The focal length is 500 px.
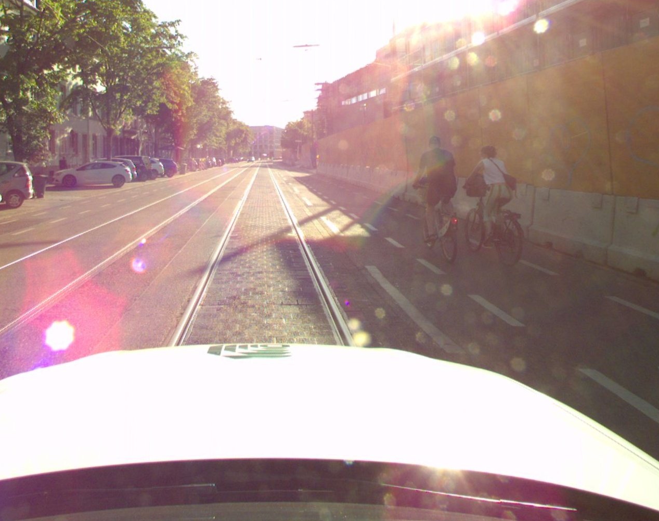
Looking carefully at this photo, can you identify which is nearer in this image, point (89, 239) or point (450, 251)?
point (450, 251)

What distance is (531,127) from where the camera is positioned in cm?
966

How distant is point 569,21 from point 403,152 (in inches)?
286

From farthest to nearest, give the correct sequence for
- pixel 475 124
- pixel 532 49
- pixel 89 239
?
pixel 532 49, pixel 475 124, pixel 89 239

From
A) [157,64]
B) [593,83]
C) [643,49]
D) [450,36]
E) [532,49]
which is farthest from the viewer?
[157,64]

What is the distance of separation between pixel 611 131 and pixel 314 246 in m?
4.60

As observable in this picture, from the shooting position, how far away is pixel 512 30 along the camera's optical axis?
1957 cm

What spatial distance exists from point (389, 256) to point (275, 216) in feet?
16.8

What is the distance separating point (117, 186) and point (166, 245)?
67.9 feet

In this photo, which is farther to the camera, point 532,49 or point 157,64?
point 157,64

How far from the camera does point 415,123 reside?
16.3 m

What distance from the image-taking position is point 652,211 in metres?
7.26

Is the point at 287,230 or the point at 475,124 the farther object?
the point at 475,124

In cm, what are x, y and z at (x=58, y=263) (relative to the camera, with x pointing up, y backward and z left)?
(-9, -697, 398)

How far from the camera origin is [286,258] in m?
7.64

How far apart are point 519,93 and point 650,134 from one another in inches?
126

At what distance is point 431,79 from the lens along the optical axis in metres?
28.7

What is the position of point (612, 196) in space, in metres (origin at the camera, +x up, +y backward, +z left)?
(0.98, -7.97, -3.93)

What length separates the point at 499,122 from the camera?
35.4ft

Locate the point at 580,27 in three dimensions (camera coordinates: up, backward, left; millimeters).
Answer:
(7805, -17577, -8340)

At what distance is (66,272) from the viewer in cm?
647

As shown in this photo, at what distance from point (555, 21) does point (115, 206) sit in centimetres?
1680

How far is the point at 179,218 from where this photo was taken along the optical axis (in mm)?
12240
